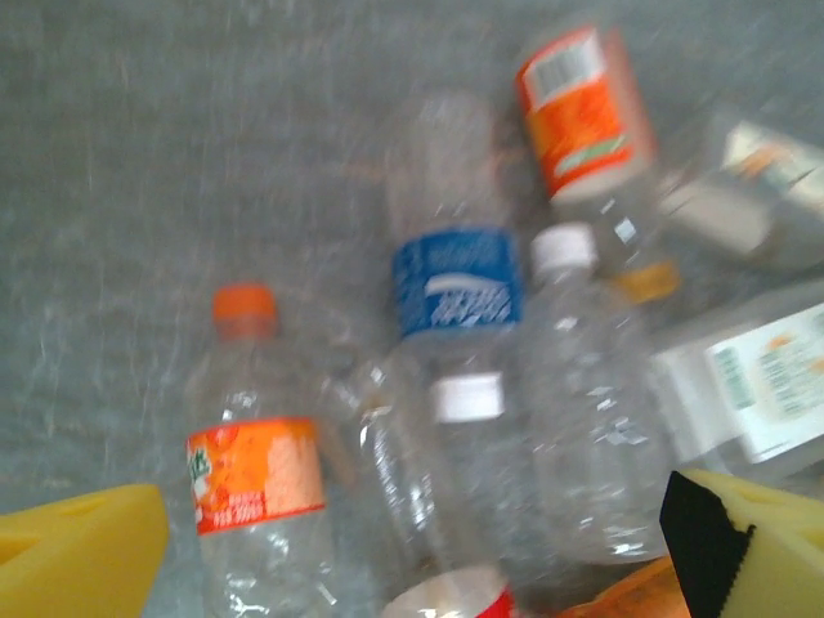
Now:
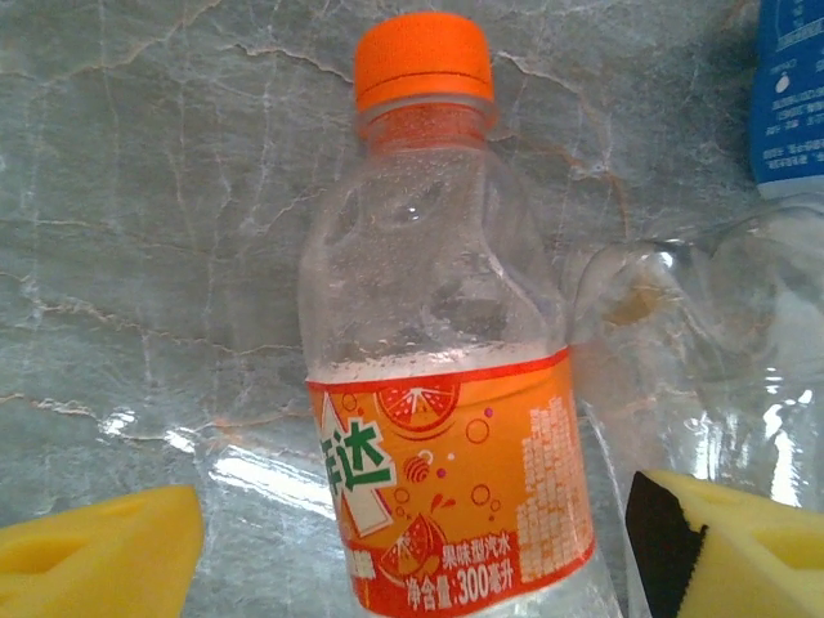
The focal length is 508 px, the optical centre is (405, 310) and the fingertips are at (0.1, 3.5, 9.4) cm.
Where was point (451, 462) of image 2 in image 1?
[233, 461]
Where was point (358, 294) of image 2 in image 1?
[206, 395]
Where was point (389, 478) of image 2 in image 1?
[209, 470]
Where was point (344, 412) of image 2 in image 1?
[194, 445]
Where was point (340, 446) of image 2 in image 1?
[192, 461]
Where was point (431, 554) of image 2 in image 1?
[224, 500]
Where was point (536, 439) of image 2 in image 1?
[275, 451]
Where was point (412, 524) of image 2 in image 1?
[217, 488]
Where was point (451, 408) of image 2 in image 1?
[234, 438]
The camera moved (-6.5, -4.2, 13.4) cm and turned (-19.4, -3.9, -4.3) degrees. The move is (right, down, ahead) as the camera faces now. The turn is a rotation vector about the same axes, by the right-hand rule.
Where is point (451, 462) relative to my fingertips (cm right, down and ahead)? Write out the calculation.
In image 1: (233, 461)
Lens distortion: small
With the camera's turn undone = (233, 461) rotated by (19.4, 3.9, 4.3) degrees = (273, 272)
Shift in y = 272 - 462 = -190 px
Pixels from centre = 272 - 310 = -38 px
Depth = (focal length * move down - pixels from centre * move ahead) / shift = (508 * (-4.2) - (-38) * 13.4) / (-190) = (-2133.6 - (-509.2)) / (-190) = -1624.4 / (-190) = 8.5 cm
Right of the camera = (x - centre x) * depth / focal length = (451 - 405) * 8.5 / 508 = 0.8 cm
Down from the camera = (y - centre y) * depth / focal length = (462 - 310) * 8.5 / 508 = 2.5 cm
Offset = (right, down, depth) - fingertips = (0.8, 2.5, 8.5) - (0.1, 3.5, 9.4) = (0.7, -1.0, -0.9) cm
Between the fingers? maybe
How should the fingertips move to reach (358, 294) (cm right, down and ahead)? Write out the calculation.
In image 1: (206, 395)
Lens distortion: small
With the camera's turn undone = (206, 395) rotated by (19.4, 3.9, 4.3) degrees = (245, 208)
Shift in x = 245 - 358 = -113 px
Pixels from centre = 245 - 405 = -160 px
Depth = (focal length * move right - pixels from centre * move ahead) / shift = (508 * (-6.5) - (-160) * 13.4) / (-113) = (-3302 - (-2144)) / (-113) = -1158 / (-113) = 10.2 cm
Right of the camera = (x - centre x) * depth / focal length = (358 - 405) * 10.2 / 508 = -0.9 cm
Down from the camera = (y - centre y) * depth / focal length = (294 - 310) * 10.2 / 508 = -0.3 cm
Offset = (right, down, depth) - fingertips = (-0.9, -0.3, 10.2) - (0.1, 3.5, 9.4) = (-1.0, -3.8, 0.8) cm
Between the fingers? no
